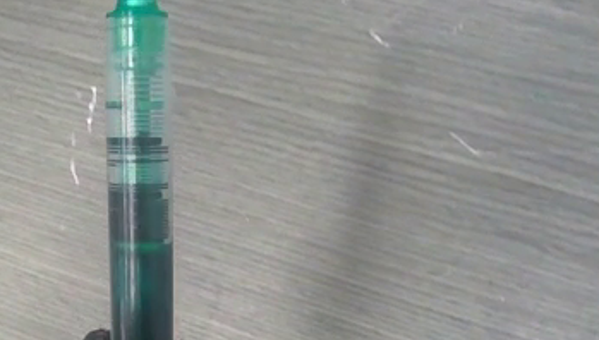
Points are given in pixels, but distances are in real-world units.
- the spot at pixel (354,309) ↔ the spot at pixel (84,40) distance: 147mm
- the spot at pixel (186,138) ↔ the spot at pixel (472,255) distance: 111mm
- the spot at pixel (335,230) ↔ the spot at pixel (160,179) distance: 175mm
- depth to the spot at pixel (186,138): 284mm
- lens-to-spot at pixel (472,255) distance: 271mm
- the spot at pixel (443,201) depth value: 273mm
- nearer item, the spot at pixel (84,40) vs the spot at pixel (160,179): The spot at pixel (160,179)
